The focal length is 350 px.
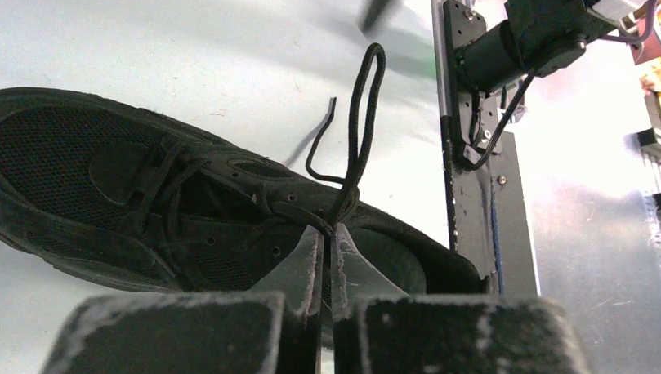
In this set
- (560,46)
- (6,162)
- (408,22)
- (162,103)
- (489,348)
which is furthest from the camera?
(408,22)

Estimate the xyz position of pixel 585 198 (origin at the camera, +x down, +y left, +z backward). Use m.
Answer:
(0.016, -0.363, -0.491)

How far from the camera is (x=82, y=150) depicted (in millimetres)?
155

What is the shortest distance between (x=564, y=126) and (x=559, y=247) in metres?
0.20

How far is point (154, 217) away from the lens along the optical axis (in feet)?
0.51

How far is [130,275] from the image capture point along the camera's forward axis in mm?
169

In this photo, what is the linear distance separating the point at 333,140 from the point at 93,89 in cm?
17.8

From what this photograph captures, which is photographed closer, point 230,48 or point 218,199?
point 218,199

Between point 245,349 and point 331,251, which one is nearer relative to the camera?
point 245,349

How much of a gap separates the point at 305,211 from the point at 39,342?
0.524ft

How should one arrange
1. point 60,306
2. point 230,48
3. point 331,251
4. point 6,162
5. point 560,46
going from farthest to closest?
point 560,46
point 230,48
point 60,306
point 6,162
point 331,251

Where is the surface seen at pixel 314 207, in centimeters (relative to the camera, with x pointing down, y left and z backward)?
(1.0, 0.7, -16.8)

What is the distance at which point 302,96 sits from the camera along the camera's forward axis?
305 millimetres

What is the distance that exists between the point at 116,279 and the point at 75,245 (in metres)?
0.03

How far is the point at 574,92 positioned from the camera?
56.3 cm

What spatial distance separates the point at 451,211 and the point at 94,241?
30.4cm

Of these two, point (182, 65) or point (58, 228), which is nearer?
point (58, 228)

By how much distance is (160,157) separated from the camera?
0.17 metres

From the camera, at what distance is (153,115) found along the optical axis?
0.19m

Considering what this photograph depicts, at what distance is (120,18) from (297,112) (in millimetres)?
142

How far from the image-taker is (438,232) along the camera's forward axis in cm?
34.3

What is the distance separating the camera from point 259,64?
0.959 ft

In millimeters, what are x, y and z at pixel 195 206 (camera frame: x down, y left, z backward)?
(9, 63, -164)
